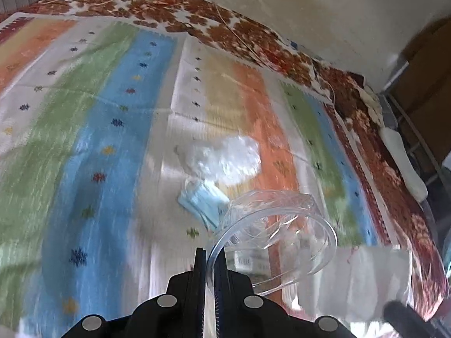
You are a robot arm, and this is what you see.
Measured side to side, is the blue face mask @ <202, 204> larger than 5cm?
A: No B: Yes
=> B
